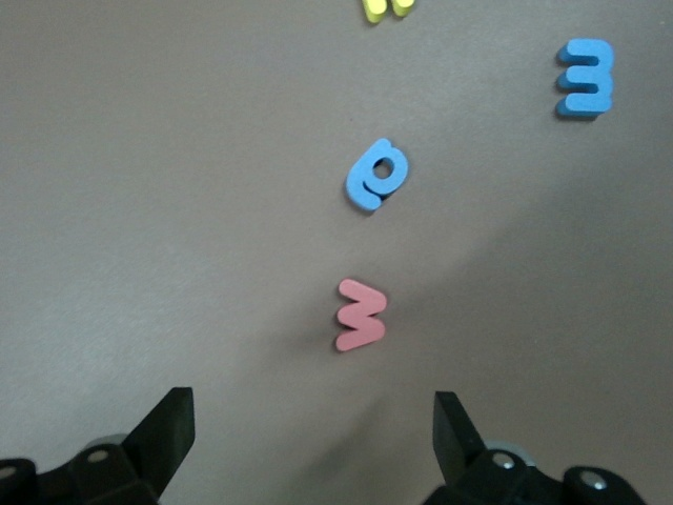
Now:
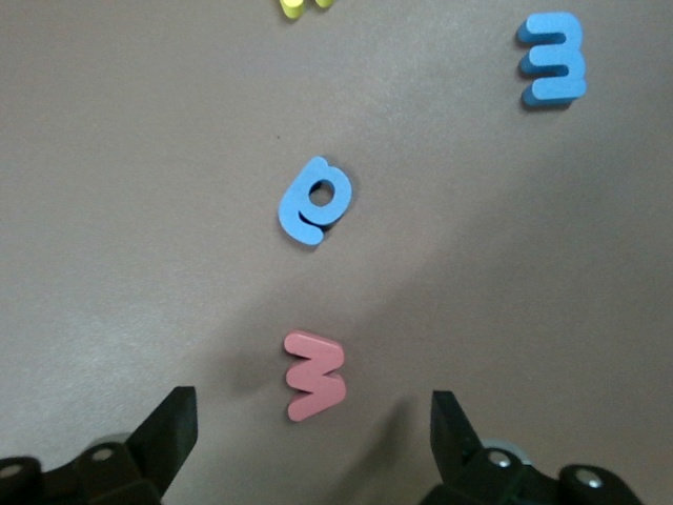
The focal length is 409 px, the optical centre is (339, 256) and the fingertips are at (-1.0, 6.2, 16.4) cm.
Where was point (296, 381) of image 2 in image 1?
[345, 318]
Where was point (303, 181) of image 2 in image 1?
[369, 157]
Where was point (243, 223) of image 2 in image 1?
[315, 186]
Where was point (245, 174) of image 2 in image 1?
[321, 146]
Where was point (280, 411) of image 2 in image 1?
[329, 342]
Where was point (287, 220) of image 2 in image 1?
[353, 187]
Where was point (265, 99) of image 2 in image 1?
[344, 87]
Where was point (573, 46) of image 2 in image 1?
[604, 69]
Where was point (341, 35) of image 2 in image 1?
[412, 40]
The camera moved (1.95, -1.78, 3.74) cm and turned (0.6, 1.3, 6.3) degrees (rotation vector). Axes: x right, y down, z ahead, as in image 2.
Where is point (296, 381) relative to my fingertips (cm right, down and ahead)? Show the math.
Match in image 1: (345, 318)
Lens distortion: small
Without the rotation = (345, 318) rotated by (-0.6, -1.3, -6.3) degrees = (343, 322)
Parallax in y = 322 − 381 = -59 px
Pixels from centre = 322 − 256 = 66 px
Depth = (focal length × move down − pixels from centre × move ahead) ÷ parallax = (409 × (-1.78) − 66 × 3.74) ÷ (-59) = (-728.02 − 246.84) ÷ (-59) = -974.86 ÷ (-59) = 16.5 cm
Right of the camera = (x − centre x) × depth ÷ focal length = (296 − 339) × 16.5 ÷ 409 = -1.7 cm
Down from the camera = (y − centre y) × depth ÷ focal length = (381 − 256) × 16.5 ÷ 409 = 5.0 cm
From the fingertips = (right, down, depth) − fingertips = (-1.7, 5.0, 16.5) − (-1.0, 6.2, 16.4) = (-0.7, -1.2, 0.1) cm
Between the fingers? maybe
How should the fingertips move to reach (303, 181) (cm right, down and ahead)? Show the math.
Match in image 1: (369, 157)
Lens distortion: small
Without the rotation = (369, 157) rotated by (-0.6, -1.3, -6.3) degrees = (349, 159)
Parallax in x = 349 − 303 = 46 px
Pixels from centre = 349 − 339 = 10 px
Depth = (focal length × move right − pixels from centre × move ahead) ÷ parallax = (409 × 1.95 − 10 × 3.74) ÷ 46 = (797.55 − 37.4) ÷ 46 = 760.15 ÷ 46 = 16.5 cm
Right of the camera = (x − centre x) × depth ÷ focal length = (303 − 339) × 16.5 ÷ 409 = -1.5 cm
Down from the camera = (y − centre y) × depth ÷ focal length = (181 − 256) × 16.5 ÷ 409 = -3.0 cm
From the fingertips = (right, down, depth) − fingertips = (-1.5, -3.0, 16.5) − (-1.0, 6.2, 16.4) = (-0.5, -9.2, 0.1) cm
Between the fingers? no
